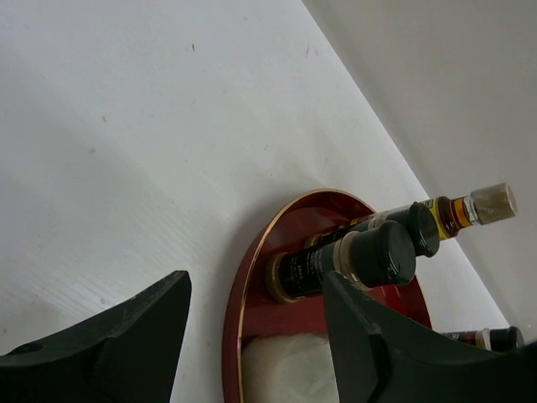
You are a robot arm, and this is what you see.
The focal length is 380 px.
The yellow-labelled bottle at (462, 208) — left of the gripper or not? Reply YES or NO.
NO
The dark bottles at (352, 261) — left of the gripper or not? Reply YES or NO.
NO
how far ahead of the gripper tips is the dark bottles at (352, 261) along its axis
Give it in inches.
2.2 in
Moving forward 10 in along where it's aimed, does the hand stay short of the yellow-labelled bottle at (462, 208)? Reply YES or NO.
NO
